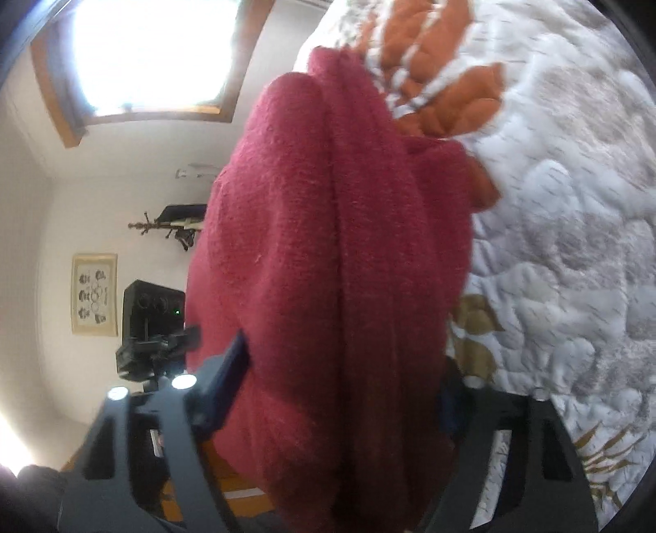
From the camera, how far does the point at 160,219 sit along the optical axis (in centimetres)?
200.5

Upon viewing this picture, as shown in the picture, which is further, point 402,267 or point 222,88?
point 222,88

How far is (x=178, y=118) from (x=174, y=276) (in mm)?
1600

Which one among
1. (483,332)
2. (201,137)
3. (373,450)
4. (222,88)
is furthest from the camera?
(201,137)

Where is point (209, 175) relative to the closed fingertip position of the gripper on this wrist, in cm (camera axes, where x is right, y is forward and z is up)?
(-144.6, 250.2, 116.3)

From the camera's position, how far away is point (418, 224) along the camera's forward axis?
7.2cm

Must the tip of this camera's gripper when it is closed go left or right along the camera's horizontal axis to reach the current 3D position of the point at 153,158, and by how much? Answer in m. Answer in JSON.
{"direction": "left", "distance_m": 1.928}

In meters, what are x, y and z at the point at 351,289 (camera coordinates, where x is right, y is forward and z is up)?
(0.006, 0.068, -0.005)

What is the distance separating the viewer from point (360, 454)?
67mm

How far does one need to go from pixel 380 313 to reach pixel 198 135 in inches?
105.13

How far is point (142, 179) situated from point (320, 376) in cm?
319.5

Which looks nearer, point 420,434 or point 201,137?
point 420,434

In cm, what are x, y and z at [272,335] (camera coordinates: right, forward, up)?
(-1.7, 7.1, -2.0)

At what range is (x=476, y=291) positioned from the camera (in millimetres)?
92

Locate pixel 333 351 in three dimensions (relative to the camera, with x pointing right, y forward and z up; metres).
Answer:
(0.001, 0.071, -0.024)

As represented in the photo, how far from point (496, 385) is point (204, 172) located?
3.161m

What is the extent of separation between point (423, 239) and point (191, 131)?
104.00 inches

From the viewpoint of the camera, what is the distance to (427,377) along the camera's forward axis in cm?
7.3

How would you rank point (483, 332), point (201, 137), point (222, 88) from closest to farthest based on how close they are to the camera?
point (483, 332)
point (222, 88)
point (201, 137)

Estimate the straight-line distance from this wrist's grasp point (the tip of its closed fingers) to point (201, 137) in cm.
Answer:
264.2

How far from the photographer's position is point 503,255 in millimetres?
79

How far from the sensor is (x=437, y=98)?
86 millimetres

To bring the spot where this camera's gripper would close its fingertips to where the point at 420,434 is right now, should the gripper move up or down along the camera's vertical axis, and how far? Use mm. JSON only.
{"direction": "down", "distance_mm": 22}

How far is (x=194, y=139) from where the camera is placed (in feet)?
6.596

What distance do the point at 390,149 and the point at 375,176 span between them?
1.3 centimetres

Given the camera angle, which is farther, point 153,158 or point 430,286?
point 153,158

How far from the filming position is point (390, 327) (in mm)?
69
